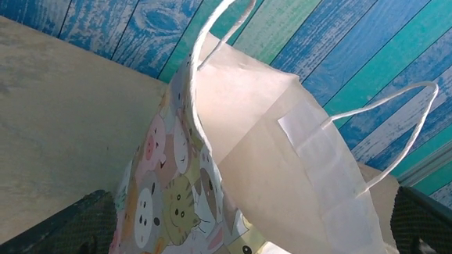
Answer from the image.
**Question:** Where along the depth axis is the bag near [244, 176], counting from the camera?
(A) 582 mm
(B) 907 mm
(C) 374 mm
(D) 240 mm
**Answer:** (C) 374 mm

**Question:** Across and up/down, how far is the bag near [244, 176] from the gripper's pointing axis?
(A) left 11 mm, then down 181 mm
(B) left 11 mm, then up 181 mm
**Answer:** (A) left 11 mm, then down 181 mm

